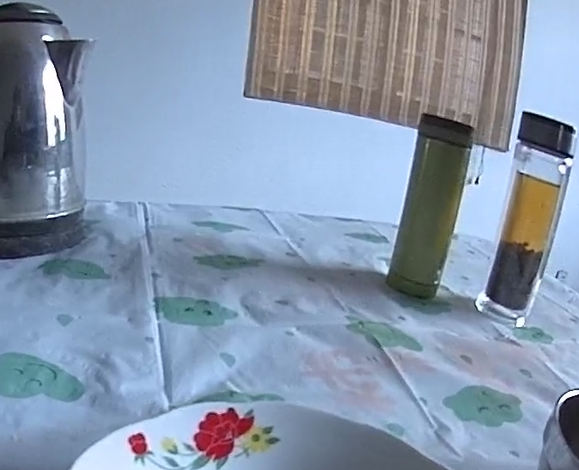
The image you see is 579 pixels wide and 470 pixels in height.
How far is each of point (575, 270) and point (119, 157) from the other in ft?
7.455

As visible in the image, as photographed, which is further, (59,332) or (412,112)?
(412,112)

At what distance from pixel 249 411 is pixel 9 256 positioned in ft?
1.100

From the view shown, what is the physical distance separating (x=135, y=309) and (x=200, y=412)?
0.193m

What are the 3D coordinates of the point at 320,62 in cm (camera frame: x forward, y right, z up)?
(188.4, 13.7, 64.1)

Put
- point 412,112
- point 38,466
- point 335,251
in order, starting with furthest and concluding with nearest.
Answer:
1. point 412,112
2. point 335,251
3. point 38,466

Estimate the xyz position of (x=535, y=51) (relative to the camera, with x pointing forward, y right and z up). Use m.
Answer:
(2.095, 1.137, 0.856)

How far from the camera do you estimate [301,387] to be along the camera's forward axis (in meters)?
0.331

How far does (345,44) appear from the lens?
1891mm

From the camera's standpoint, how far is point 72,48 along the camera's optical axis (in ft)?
1.458

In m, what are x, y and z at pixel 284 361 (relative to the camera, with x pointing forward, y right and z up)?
(0.359, -0.002, -0.087)

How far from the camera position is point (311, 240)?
26.46 inches

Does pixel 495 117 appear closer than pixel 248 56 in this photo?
No

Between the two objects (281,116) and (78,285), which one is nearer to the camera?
(78,285)

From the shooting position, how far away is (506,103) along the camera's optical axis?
2.131 meters

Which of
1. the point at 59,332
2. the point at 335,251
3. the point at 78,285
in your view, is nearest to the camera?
the point at 59,332

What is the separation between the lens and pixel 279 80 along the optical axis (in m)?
1.859

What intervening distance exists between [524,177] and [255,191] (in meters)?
1.455

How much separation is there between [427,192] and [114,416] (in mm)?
389

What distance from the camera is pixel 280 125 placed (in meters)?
1.878

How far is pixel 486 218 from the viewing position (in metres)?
2.263

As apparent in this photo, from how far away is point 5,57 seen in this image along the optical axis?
1.391ft

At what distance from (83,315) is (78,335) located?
0.101 feet
